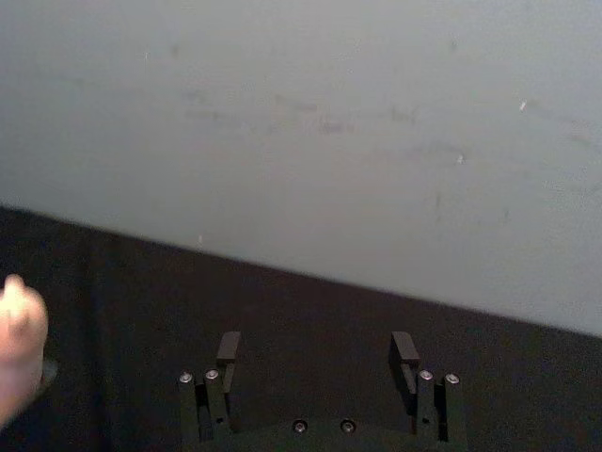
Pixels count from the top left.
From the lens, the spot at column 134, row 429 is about 24.1cm away.
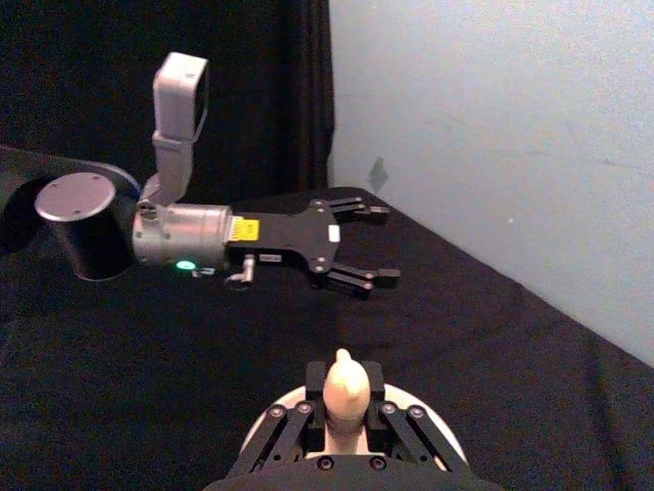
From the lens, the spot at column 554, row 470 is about 29.7cm away.
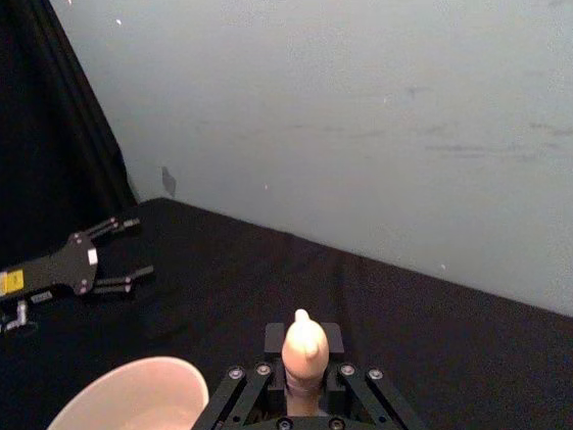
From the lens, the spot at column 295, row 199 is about 60.1cm away.
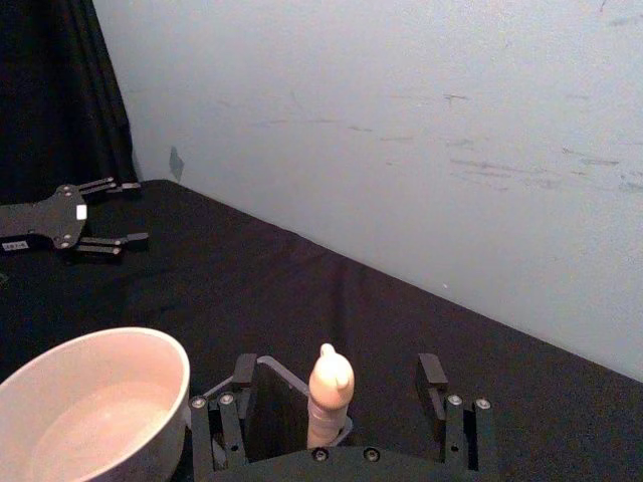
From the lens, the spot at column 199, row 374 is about 36.3cm away.
